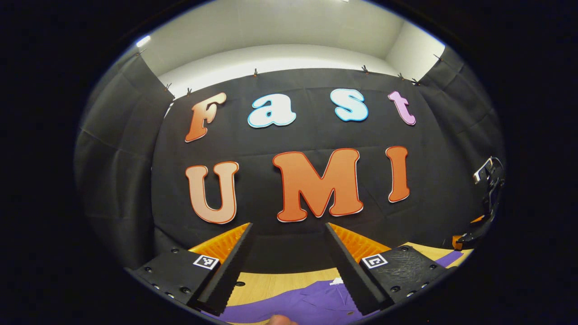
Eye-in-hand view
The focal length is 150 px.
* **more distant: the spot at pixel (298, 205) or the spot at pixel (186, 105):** the spot at pixel (186, 105)
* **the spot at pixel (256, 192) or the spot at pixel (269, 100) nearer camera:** the spot at pixel (256, 192)
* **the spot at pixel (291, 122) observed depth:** 67.7 cm
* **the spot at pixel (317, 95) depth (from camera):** 70.3 cm
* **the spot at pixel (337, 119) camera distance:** 65.3 cm
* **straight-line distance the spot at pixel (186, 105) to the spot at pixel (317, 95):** 92.0 cm
